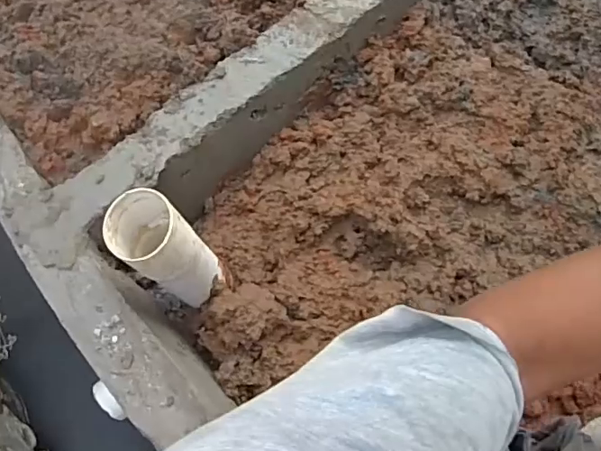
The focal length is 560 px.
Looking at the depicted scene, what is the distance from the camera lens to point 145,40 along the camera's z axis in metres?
0.88

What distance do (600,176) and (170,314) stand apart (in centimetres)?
76.7

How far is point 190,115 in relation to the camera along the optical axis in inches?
33.44

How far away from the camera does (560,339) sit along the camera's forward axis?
0.917 ft

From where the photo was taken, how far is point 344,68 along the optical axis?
96.6 cm

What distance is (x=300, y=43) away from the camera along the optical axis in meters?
0.89

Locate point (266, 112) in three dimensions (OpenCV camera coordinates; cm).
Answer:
(-5.6, -18.8, 91.4)

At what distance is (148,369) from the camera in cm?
71.5

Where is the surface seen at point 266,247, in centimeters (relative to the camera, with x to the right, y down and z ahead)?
(-5.7, 3.7, 93.0)

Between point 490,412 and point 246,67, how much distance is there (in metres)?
0.74

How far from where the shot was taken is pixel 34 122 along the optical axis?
0.84m

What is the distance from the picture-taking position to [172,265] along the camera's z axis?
695 millimetres

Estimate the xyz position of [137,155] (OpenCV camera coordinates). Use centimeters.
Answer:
(-24.9, -10.5, 82.3)

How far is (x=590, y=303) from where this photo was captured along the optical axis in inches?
10.77

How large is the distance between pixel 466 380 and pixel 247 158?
0.75 metres

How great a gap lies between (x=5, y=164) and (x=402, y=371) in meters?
0.81
